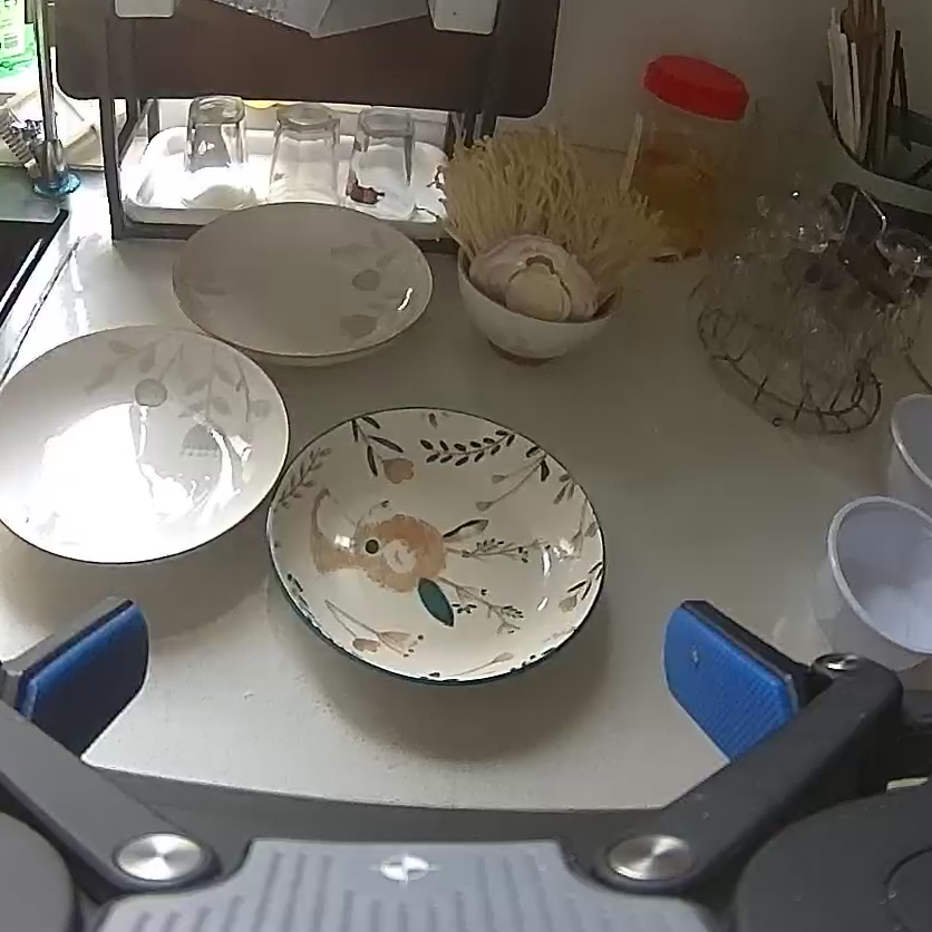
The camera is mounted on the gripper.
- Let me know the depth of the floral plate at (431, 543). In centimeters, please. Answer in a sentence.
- The estimated depth of the floral plate at (431, 543) from the camera is 46.2 cm.
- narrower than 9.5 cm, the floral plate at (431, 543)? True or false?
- False.
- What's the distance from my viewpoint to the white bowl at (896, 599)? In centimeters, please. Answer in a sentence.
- The white bowl at (896, 599) has a depth from the camera of 48.2 cm.
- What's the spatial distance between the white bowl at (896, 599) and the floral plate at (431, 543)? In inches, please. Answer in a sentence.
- Taking depth into account, the white bowl at (896, 599) and the floral plate at (431, 543) are 12.5 in apart.
